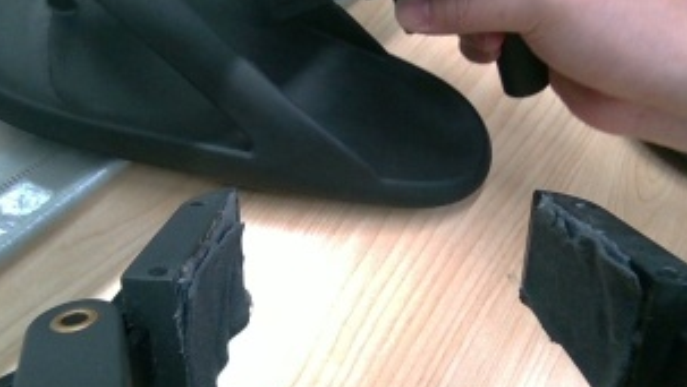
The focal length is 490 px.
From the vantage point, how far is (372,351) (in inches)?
8.79

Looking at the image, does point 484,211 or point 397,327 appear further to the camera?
point 484,211

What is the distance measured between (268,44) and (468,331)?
0.584ft

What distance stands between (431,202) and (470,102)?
93 millimetres

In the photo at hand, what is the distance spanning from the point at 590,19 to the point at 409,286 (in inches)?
5.51

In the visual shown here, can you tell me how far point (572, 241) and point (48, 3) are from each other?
25.3 cm

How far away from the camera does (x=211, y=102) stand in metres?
0.214

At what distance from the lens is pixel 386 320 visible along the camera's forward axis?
23.3 centimetres

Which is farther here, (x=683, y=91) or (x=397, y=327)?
(x=397, y=327)

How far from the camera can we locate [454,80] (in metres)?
0.329

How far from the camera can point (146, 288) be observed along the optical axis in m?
0.071

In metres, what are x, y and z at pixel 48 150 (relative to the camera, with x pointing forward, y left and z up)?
(0.231, 0.140, 0.020)

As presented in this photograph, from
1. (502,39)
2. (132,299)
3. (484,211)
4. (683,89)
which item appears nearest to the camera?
(132,299)

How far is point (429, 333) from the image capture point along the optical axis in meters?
0.235

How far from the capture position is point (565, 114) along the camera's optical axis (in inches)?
13.40

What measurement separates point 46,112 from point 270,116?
9.3 centimetres

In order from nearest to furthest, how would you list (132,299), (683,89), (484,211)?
(132,299) → (683,89) → (484,211)

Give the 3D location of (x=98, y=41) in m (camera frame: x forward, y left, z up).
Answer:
(0.231, 0.115, 0.071)

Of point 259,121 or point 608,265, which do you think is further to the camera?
point 259,121

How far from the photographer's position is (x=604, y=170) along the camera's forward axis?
322mm

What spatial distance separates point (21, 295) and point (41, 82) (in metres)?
0.092

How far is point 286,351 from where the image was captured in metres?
0.214

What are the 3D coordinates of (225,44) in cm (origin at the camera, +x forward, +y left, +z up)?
(20.7, 4.9, 6.2)
